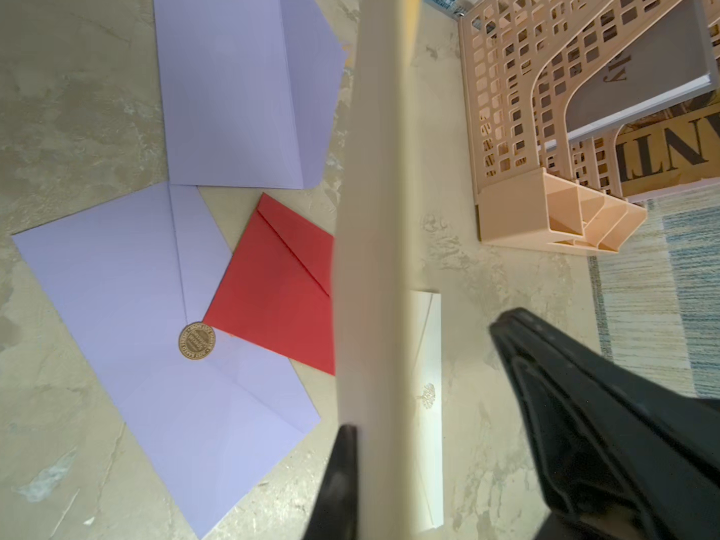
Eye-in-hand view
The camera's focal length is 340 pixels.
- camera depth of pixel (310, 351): 11.7 inches.
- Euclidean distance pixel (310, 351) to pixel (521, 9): 17.9 inches.
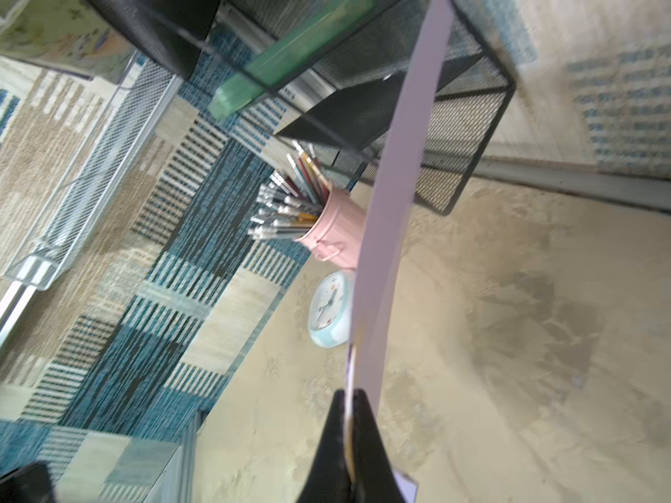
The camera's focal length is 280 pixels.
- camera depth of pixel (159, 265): 23.1 inches.
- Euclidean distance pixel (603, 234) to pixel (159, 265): 26.8 inches.
